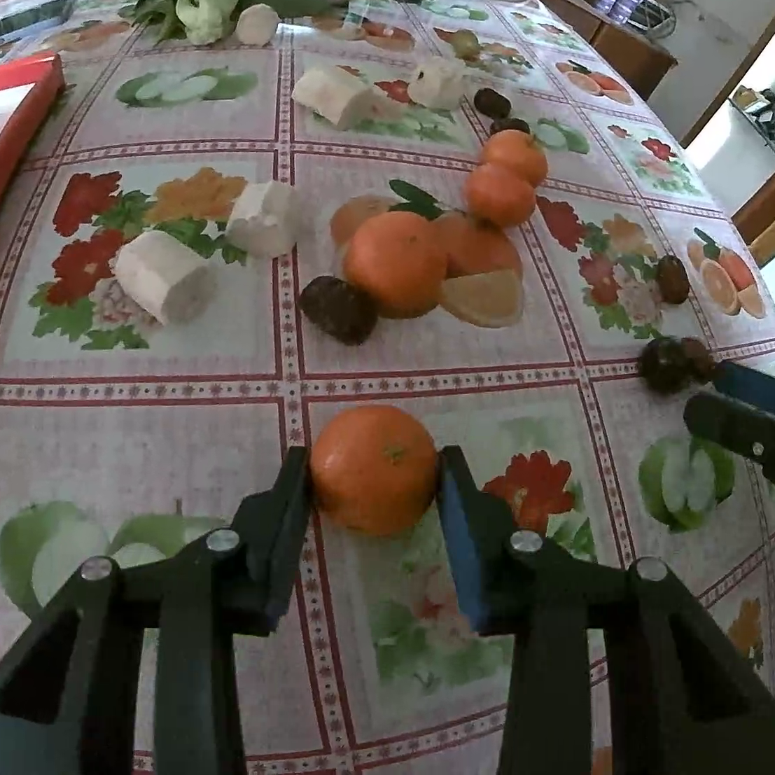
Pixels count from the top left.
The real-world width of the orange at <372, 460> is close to 3.2cm.
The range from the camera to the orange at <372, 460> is 10.3cm.
